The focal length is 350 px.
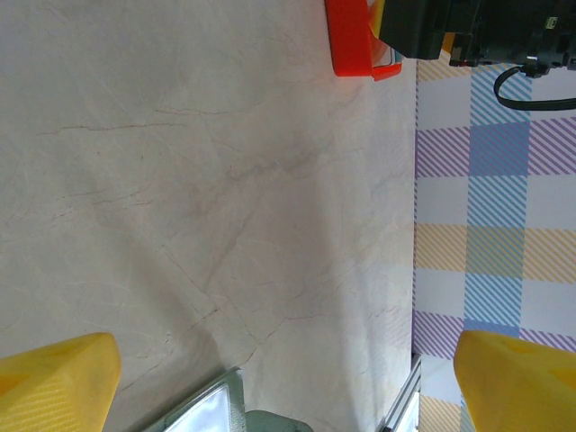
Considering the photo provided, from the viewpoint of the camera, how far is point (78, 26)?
0.470ft

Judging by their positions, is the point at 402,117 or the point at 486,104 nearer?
the point at 402,117

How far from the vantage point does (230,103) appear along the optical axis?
220 mm

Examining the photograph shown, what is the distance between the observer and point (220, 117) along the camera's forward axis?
21.3 centimetres

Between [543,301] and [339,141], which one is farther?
[543,301]

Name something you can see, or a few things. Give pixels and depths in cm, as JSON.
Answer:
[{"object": "red box", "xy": [355, 40], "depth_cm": 31.1}, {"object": "card holder", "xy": [216, 412], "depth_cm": 20.9}]

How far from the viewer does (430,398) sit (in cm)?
70.9

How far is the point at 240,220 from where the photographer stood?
233mm

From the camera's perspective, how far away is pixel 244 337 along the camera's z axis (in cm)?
24.0

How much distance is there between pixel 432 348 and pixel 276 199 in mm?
595

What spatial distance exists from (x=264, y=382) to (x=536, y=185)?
22.31 inches

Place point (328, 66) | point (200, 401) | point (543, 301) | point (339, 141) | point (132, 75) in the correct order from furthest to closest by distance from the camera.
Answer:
point (543, 301), point (339, 141), point (328, 66), point (200, 401), point (132, 75)

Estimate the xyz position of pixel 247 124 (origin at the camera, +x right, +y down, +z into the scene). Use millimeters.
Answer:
(-24, -61, 234)

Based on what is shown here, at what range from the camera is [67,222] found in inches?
5.64

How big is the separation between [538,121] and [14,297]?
704mm

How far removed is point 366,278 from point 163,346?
0.973ft

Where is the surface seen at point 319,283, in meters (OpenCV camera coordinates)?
(0.035, 0.061, 0.330)

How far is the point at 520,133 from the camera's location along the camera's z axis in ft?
1.92
